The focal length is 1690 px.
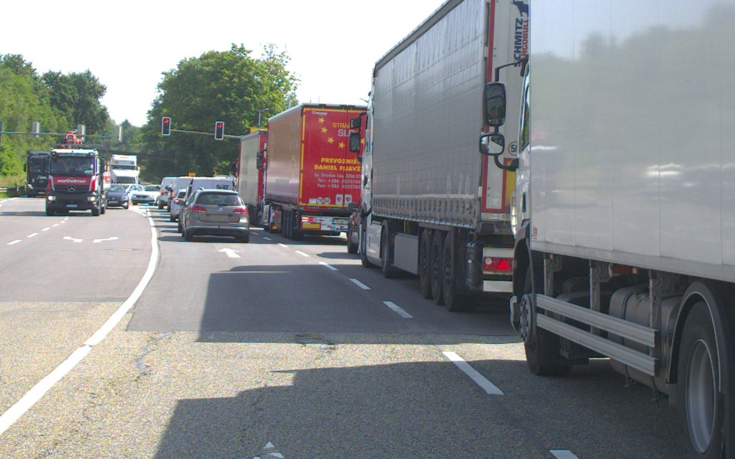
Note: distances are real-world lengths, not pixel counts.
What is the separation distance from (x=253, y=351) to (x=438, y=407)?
4066mm

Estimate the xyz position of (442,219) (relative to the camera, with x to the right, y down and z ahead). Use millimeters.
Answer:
(1030, -132, 23187)

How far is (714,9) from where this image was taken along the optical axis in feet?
27.7

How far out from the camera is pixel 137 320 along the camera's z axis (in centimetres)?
1938

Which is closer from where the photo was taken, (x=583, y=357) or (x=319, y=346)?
(x=583, y=357)

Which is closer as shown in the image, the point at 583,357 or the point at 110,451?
the point at 110,451

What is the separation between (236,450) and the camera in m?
10.0

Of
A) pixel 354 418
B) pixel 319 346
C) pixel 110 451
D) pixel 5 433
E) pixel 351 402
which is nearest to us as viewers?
pixel 110 451

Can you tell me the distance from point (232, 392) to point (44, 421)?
216cm

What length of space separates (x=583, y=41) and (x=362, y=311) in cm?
969

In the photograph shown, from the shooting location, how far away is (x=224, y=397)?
12.5m

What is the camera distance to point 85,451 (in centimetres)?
978

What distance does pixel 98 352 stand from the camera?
15.6 meters

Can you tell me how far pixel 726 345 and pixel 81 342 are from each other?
9234 millimetres

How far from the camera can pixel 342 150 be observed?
4801cm

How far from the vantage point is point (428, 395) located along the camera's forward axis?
42.5 feet

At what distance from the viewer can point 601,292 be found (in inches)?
449

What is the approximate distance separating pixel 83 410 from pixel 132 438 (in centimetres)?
128

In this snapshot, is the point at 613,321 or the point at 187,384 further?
the point at 187,384

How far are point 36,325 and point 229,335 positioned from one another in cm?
226

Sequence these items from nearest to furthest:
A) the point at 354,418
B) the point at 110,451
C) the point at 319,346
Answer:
the point at 110,451 → the point at 354,418 → the point at 319,346

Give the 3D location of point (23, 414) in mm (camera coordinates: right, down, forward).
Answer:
(-2318, 1245, 11343)

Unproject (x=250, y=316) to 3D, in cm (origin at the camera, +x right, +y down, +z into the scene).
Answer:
(-141, 104, 2026)
